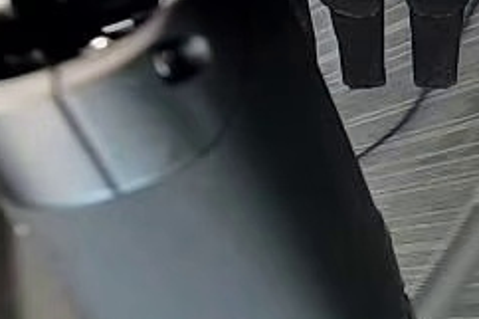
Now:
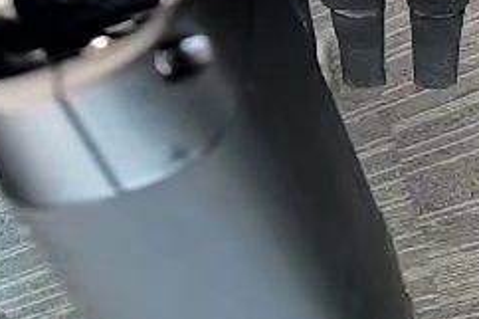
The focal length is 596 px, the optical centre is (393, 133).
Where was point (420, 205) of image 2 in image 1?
out of view
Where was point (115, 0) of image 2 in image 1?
on the gripper
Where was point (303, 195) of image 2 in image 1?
on the gripper
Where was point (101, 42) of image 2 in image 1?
on the gripper
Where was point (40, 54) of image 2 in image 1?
on the gripper
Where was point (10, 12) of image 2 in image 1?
on the gripper
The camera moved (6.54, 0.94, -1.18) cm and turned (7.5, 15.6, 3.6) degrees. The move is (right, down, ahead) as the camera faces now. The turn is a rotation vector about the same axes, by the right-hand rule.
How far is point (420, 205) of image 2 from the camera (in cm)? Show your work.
Match in image 1: out of view, so can't triangulate
Estimated depth ≈ 67.0 cm
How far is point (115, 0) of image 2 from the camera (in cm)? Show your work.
Match in image 1: it moves with the camera, so can't triangulate
Estimated depth ≈ 5.2 cm
